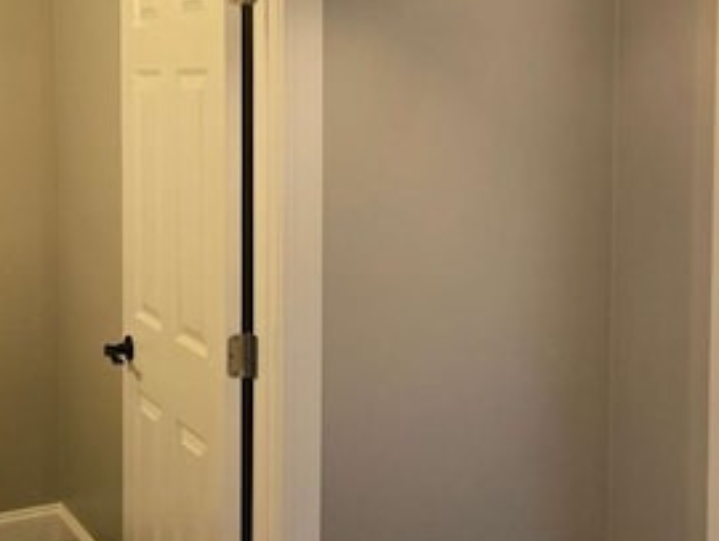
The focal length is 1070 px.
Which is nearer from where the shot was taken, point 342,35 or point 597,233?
point 342,35

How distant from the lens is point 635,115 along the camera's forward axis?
8.12 ft

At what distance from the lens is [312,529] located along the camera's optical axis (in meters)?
2.30

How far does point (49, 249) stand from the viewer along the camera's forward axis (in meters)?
3.86

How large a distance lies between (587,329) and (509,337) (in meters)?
0.22

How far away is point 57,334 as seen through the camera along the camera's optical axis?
12.8ft

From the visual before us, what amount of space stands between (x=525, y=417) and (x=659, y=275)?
1.49 ft

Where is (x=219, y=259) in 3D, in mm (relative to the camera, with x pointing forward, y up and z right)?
(2293, 27, -295)

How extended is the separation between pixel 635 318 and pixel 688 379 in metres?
0.20

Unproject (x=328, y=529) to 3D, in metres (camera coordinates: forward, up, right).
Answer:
(2.33, -0.54, -0.06)

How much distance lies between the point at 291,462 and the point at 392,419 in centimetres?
25

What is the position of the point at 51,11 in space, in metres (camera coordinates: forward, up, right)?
(3.73, 0.91, -1.08)

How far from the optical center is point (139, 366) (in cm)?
280

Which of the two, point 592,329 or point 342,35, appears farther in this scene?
point 592,329

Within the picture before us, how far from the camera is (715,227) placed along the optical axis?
2.29 meters

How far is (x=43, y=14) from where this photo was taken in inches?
147

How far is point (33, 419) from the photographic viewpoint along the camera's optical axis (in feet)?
12.9

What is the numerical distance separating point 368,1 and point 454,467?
3.47 ft

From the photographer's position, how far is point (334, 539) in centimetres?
234

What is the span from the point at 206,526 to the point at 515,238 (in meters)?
0.94

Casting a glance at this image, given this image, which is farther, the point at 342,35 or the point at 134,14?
the point at 134,14
